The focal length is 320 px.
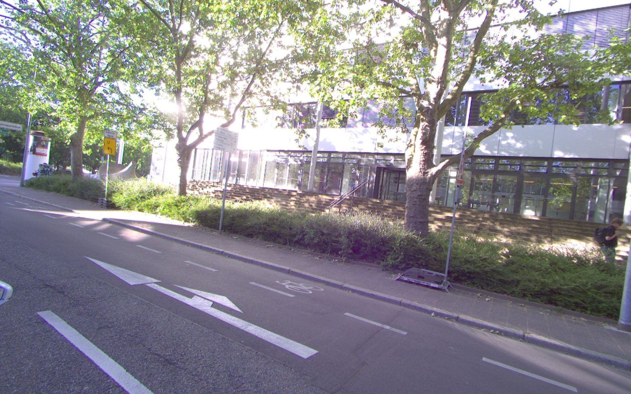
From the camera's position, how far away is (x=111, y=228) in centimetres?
1053

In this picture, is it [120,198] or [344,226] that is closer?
[344,226]

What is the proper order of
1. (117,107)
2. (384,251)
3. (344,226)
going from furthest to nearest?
(117,107) > (344,226) > (384,251)

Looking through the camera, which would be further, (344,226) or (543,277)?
(344,226)

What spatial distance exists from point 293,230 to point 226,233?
106 inches

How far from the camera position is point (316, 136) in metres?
20.4

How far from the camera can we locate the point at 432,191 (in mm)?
8929

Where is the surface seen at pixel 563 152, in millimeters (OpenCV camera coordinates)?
(12872, -2675, 16920)

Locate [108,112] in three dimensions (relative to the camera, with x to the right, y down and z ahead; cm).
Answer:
(-1303, -562, 2028)

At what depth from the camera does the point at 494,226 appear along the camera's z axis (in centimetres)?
1368

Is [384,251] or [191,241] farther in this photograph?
[191,241]

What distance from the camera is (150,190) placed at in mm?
15242

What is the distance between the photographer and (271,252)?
9.27 metres

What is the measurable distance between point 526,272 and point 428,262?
2.07 metres

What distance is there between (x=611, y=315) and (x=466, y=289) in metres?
2.55

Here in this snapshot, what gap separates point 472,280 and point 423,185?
2559mm

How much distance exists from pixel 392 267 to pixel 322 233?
8.51 feet

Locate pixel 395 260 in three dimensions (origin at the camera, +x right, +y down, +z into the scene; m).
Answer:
(1.99, 1.34, 8.20)

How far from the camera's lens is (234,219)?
37.5 ft

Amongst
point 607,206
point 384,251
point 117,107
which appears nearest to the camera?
point 384,251

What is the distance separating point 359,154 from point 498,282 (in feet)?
55.9

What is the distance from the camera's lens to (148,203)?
1400 centimetres

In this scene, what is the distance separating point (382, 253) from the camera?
854 cm
